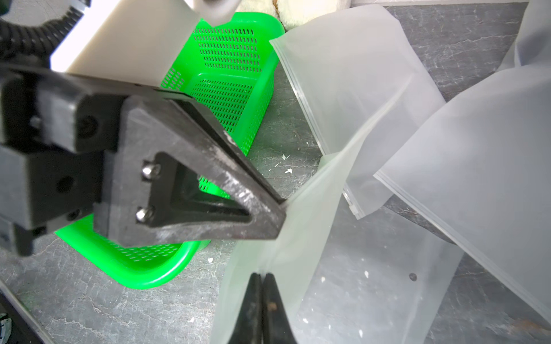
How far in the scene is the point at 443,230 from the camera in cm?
20.3

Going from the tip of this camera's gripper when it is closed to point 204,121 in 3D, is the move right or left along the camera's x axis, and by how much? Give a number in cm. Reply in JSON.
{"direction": "left", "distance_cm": 3.3}

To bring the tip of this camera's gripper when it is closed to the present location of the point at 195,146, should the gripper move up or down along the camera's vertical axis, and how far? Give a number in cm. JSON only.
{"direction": "up", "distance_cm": 6.1}

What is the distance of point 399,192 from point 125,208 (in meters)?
0.256

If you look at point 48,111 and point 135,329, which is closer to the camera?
point 48,111

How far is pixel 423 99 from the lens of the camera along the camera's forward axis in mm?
249

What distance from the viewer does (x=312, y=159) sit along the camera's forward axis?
0.963 feet

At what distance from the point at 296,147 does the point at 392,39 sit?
0.183 metres

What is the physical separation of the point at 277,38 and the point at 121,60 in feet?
0.708

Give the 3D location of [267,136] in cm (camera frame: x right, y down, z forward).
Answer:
(0.4, -5.7, 32.8)

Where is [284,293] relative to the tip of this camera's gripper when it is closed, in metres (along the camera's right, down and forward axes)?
(0.010, 0.012, 0.011)

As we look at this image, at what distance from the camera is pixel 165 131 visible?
7.7 centimetres

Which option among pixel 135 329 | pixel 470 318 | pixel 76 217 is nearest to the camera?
pixel 76 217

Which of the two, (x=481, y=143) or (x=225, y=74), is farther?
(x=225, y=74)

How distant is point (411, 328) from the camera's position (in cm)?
20.2

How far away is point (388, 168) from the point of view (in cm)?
23.2

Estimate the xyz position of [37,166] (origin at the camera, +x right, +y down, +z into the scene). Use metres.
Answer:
(-0.075, -0.002, 0.063)

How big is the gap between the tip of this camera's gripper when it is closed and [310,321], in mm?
180

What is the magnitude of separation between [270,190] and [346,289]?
194mm

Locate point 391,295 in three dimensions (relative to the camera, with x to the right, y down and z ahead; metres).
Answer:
(0.141, 0.129, 0.215)

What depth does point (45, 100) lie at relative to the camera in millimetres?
63

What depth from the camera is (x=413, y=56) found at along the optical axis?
25.9 cm

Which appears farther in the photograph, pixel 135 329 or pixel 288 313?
pixel 135 329

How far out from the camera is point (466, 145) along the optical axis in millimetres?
221

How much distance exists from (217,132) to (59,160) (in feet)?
0.201

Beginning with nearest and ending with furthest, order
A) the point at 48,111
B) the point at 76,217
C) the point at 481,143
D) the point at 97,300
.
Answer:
1. the point at 48,111
2. the point at 76,217
3. the point at 481,143
4. the point at 97,300

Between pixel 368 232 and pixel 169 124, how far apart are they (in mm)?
251
